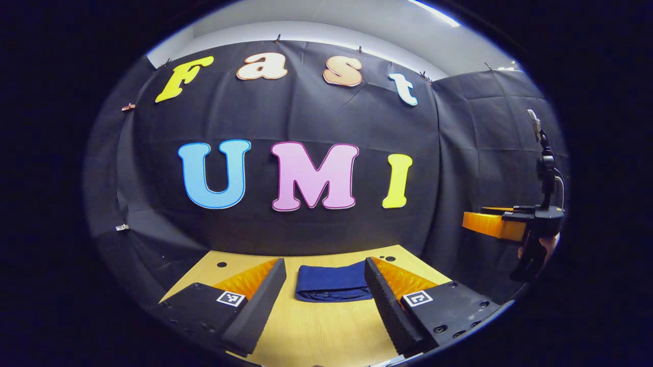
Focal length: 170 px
Pixel (383,80) is how far from the camera in millimeters? No need to be exact. Number only. 716
Measure how far pixel (299,106) and pixel (349,230) are from each other. I need it in millimeters. No need to be exact. Number only. 704
how far apart pixel (380,127) and pixel (383,80)
I need it in millimeters. No need to be exact. Number only. 370
I want to know how far pixel (422,184) is from the camera. I need it in millimeters. No need to be exact. Number only. 849
So is pixel (380,127) further from the camera than 330 mm, would you say? yes
Which one is more in the foreground, pixel (299,106) or pixel (445,119)? pixel (299,106)
Find the distance between pixel (349,230) and the camera. I need it in millimeters. No need to be exact. Number only. 776
